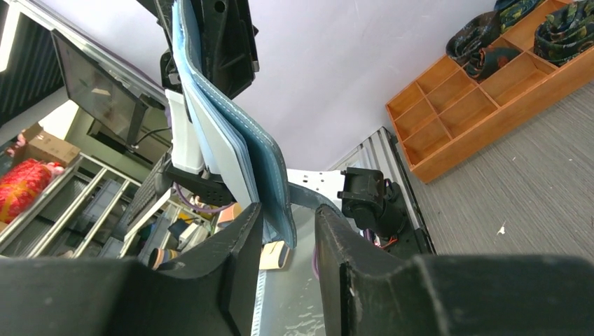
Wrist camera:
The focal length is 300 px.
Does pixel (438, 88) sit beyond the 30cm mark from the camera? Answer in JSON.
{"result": true}

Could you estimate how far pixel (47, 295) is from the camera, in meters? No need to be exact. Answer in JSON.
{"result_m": 0.03}

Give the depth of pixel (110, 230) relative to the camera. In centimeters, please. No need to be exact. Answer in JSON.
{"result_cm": 361}

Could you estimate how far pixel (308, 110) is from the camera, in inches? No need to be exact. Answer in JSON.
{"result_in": 31}

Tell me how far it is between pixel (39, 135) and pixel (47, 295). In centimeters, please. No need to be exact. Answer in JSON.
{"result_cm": 450}

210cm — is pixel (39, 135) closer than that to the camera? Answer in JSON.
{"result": false}

